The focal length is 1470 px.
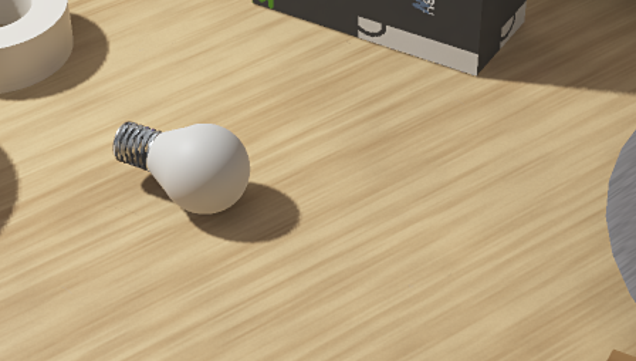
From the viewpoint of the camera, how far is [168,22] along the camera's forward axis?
552 mm

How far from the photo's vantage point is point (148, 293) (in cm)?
44.0

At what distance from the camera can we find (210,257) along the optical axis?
452mm

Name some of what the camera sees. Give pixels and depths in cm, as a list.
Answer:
- bulb (188, 162): 44.9 cm

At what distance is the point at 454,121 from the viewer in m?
0.503

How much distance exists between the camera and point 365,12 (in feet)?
1.747
